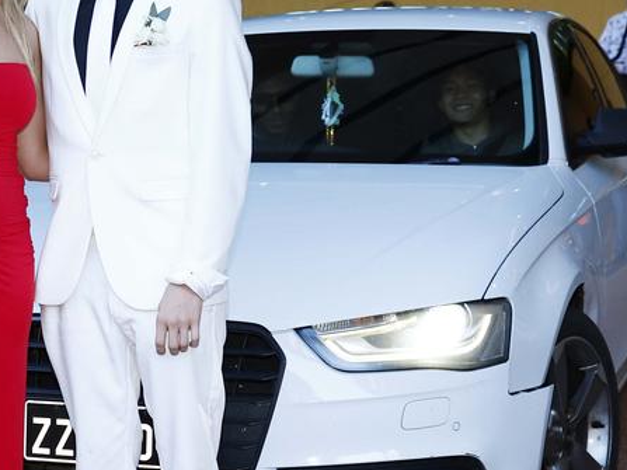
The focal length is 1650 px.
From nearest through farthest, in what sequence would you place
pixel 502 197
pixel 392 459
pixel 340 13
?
pixel 392 459, pixel 502 197, pixel 340 13

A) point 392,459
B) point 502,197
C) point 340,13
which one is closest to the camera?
point 392,459

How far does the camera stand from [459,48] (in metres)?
5.60

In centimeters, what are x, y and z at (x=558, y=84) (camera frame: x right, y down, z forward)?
(78, -48, 549)

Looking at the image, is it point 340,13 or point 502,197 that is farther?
point 340,13

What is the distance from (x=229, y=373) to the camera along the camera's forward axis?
12.6ft

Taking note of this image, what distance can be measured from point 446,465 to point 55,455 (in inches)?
36.1

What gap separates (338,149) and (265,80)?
0.48 meters

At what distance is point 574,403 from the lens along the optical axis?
4568 millimetres

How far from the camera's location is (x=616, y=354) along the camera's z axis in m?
5.40

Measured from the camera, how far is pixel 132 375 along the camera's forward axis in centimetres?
339

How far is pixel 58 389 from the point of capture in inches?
153

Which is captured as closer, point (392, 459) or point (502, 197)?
point (392, 459)

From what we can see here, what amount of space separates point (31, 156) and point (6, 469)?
2.15 ft

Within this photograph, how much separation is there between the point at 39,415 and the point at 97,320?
646mm

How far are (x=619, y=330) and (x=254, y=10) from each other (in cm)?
2423

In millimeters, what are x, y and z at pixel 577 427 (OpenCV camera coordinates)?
(710, 524, 4604)

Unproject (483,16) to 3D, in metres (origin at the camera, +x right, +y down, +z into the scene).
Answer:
(0.57, -0.75, 5.76)

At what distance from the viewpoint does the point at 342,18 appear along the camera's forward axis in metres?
5.85

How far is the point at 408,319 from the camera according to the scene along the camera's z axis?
396cm

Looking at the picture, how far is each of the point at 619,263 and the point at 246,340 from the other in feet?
6.26

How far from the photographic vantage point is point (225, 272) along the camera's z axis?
3.26 meters

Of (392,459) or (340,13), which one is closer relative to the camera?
(392,459)
